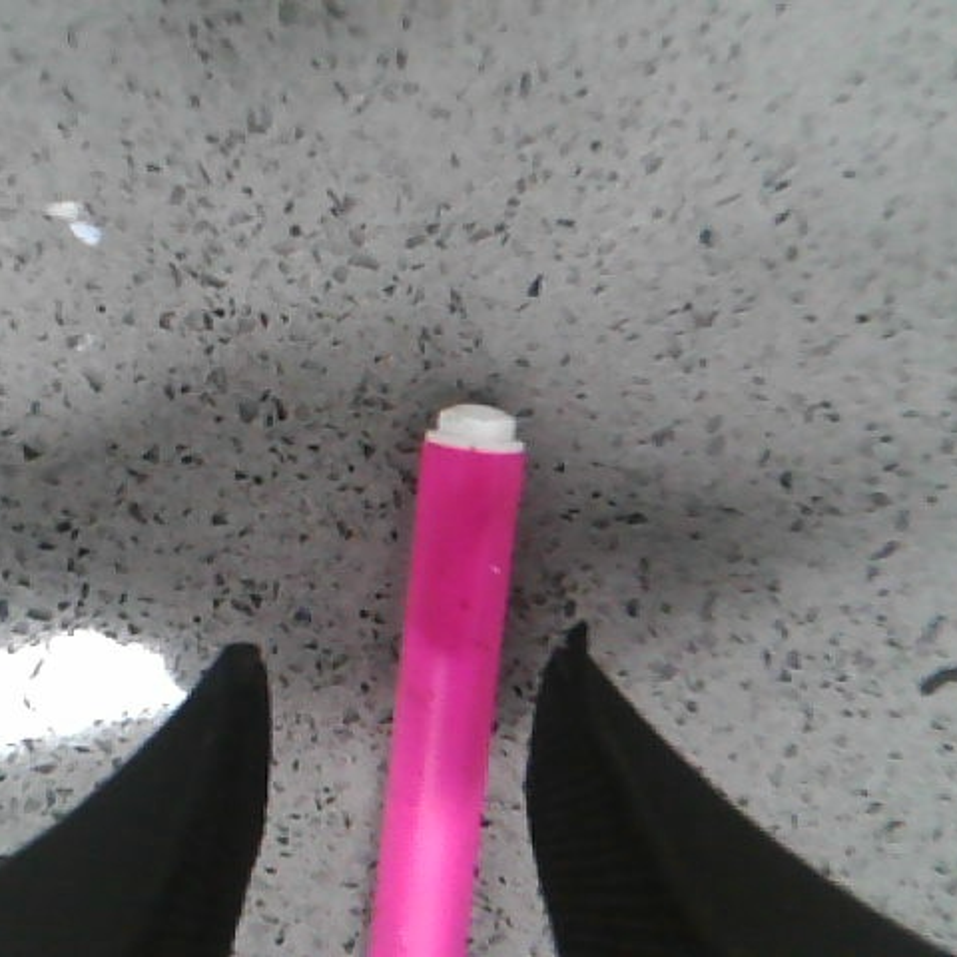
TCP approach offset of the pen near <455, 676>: 1.2in.
